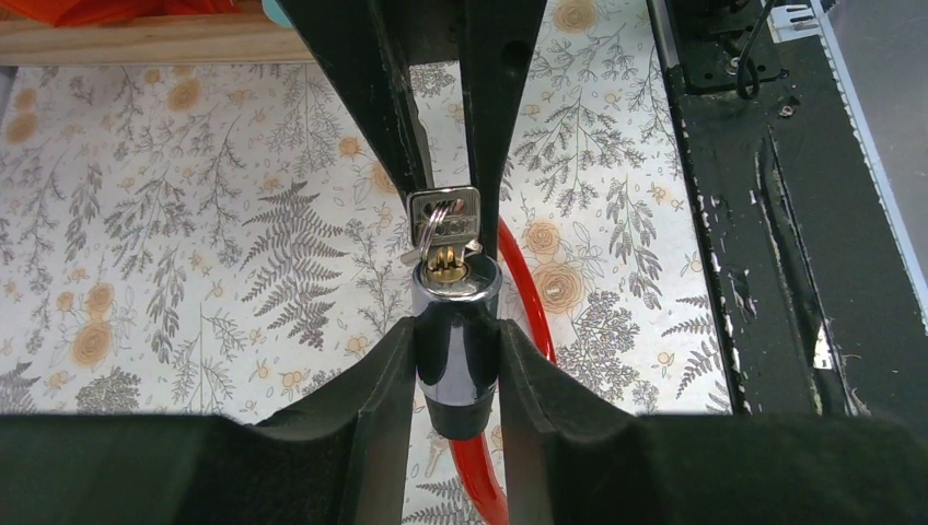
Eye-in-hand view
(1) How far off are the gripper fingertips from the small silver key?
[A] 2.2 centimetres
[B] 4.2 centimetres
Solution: [B] 4.2 centimetres
